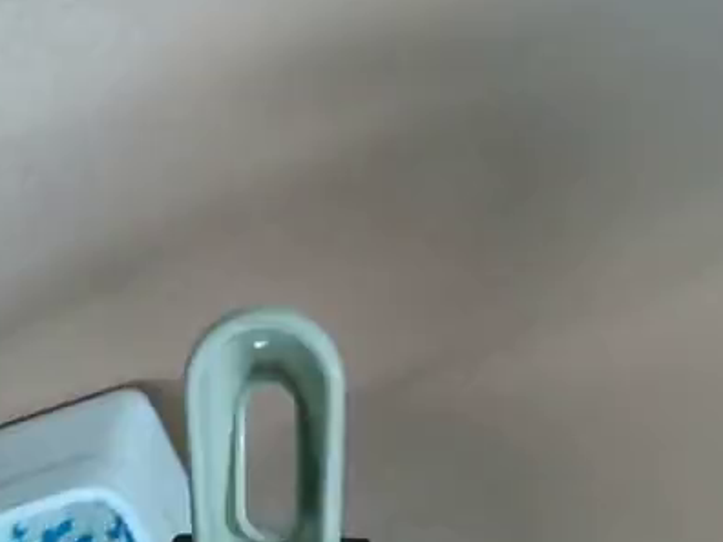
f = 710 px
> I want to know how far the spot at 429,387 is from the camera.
About 460 mm
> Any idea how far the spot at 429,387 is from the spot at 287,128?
About 187 mm
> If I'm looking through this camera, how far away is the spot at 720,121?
About 437 mm
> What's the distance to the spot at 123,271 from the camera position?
About 403 mm
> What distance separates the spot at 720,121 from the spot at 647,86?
About 52 mm
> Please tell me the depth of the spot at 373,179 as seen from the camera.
About 412 mm
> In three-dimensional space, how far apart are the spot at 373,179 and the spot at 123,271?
About 153 mm
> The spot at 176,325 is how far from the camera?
About 418 mm
